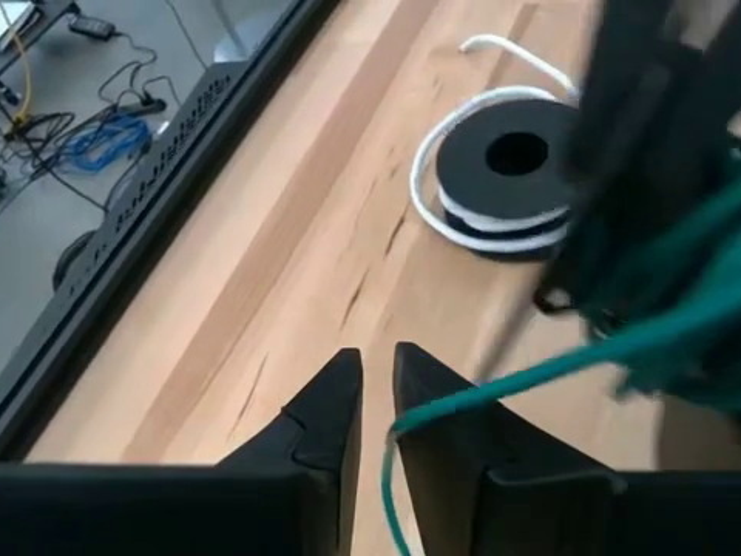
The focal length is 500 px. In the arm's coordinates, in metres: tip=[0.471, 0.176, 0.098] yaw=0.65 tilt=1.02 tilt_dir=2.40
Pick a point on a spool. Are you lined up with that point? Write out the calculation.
Spool: pixel (505, 187)
Where the gripper would land if it went straight down: (437, 484)
Error right in the image ≈ 0.045 m
Error up in the image ≈ 0.103 m
Image right, in the arm's axes = (cos(yaw), sin(yaw)) = (cos(0.65), sin(0.65)) = (0.796, 0.605)
Image up, in the arm's axes = (-sin(yaw), cos(yaw)) = (-0.605, 0.796)
Move = error right · image right + error up · image up = 0.045 · (0.796, 0.605) + 0.103 · (-0.605, 0.796) = (-0.026, 0.109) m
Target = tip + move = (0.471, 0.176) + (-0.026, 0.109) = (0.445, 0.285) m
Length of the move = √((-0.026)² + 0.109²) = 0.112 m
Lined up (within 0.02 m)? 0.112 ≥ 0.02, so no
